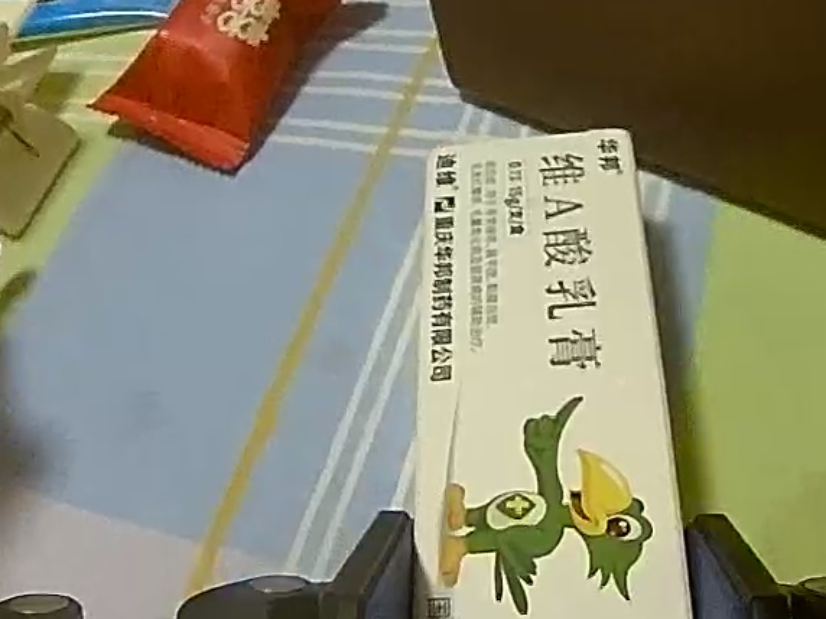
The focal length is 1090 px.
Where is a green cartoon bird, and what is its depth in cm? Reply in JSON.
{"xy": [520, 530], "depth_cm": 13.4}
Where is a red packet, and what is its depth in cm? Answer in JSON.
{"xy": [207, 80], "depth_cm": 24.4}
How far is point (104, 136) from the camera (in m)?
0.256
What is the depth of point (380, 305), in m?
0.214
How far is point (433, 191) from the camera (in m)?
0.170
